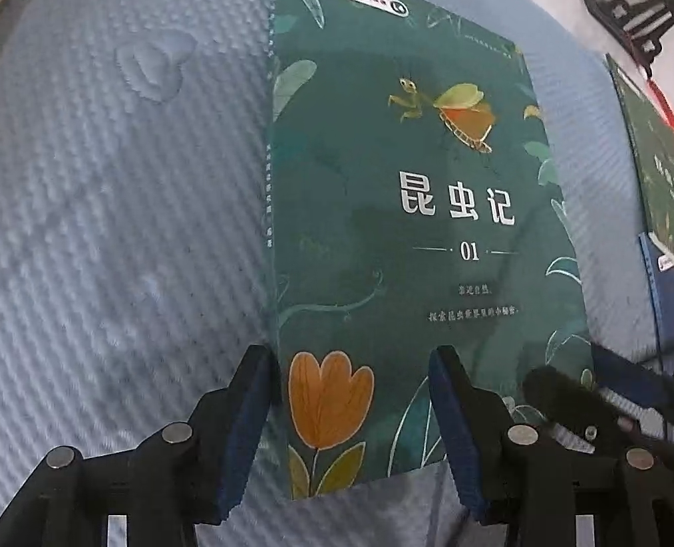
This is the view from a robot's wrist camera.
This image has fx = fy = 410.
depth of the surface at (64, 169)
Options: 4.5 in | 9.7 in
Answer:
4.5 in
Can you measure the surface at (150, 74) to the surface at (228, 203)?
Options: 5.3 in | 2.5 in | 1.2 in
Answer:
2.5 in
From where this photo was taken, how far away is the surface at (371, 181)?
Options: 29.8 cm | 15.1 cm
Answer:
15.1 cm
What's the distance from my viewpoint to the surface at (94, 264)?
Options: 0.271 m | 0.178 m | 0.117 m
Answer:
0.117 m
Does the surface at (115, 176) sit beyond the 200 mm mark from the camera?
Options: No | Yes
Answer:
No
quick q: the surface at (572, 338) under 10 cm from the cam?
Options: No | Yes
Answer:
No
